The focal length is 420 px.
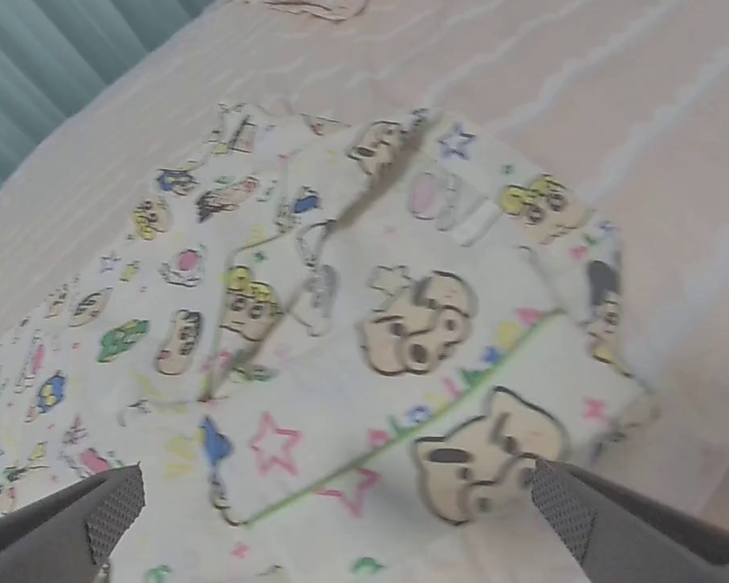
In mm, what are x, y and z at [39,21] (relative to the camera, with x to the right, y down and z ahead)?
(-1119, -936, 1011)

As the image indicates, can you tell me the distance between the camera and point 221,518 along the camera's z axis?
170mm

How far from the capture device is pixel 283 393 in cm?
17.7

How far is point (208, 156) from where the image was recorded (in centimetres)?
39.1

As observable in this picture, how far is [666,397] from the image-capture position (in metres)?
0.150

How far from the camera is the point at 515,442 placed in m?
0.133

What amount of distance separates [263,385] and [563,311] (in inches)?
5.02

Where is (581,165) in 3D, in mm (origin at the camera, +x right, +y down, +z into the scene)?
(127, -71, 221)

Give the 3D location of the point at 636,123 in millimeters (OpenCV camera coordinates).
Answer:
(169, -100, 220)

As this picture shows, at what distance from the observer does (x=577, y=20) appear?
0.967 feet

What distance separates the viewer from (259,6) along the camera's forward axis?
2.329ft

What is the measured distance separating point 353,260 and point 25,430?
329mm

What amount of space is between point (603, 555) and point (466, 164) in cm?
21.3

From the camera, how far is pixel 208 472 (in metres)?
0.186

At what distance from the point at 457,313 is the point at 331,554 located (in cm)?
10.5

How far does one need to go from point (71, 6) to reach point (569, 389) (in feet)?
5.722

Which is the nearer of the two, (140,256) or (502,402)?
(502,402)

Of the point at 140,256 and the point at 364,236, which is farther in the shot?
the point at 140,256

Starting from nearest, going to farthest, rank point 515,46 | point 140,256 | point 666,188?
point 666,188
point 515,46
point 140,256

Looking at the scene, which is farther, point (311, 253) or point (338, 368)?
point (311, 253)

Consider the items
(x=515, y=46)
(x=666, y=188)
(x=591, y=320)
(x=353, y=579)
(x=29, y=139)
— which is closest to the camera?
(x=353, y=579)

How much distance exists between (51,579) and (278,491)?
0.118 metres

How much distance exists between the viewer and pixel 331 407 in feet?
0.547
